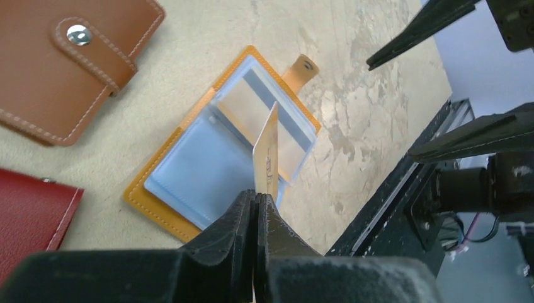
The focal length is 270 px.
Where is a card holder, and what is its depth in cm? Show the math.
Position in the image: (217, 132)
Edges: (165, 229), (311, 61)
Size in pixels = √((311 - 165)² + (229 - 61)²) = 223 px
Actual size ≈ 16.4 cm
Depth = focal length · actual size / size in pixels = 270 · 16.4 / 223 = 19.9 cm
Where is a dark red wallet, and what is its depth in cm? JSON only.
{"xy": [39, 202], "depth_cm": 12.1}
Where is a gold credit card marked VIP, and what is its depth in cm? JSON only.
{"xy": [266, 146], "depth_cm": 15.4}
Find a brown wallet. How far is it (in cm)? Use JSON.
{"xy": [73, 41], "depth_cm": 13.4}
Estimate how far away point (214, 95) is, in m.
0.201
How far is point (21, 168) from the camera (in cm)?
13.4
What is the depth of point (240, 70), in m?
0.216
